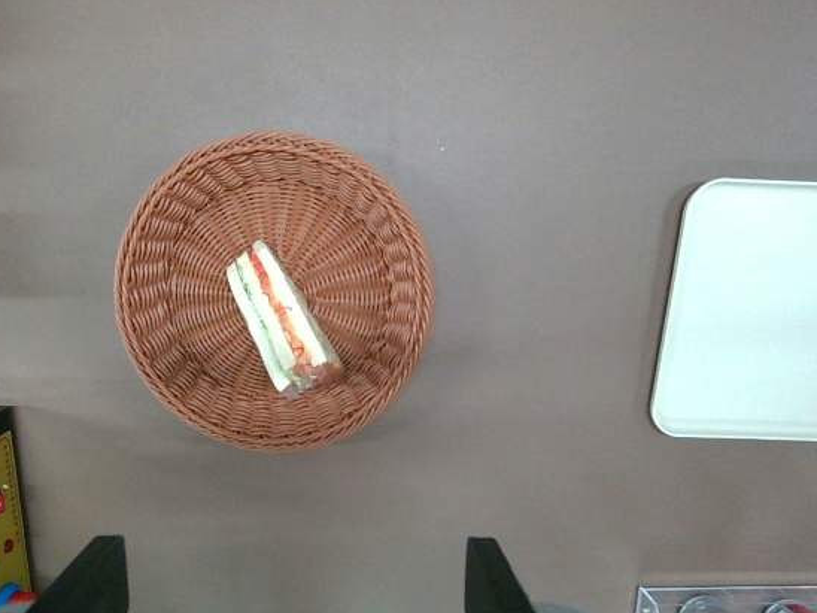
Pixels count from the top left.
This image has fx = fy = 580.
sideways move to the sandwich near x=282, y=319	left by 3.8 centimetres
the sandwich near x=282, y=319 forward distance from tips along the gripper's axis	34.1 centimetres
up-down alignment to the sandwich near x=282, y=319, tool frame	up by 3.2 centimetres
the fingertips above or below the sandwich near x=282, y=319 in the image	below
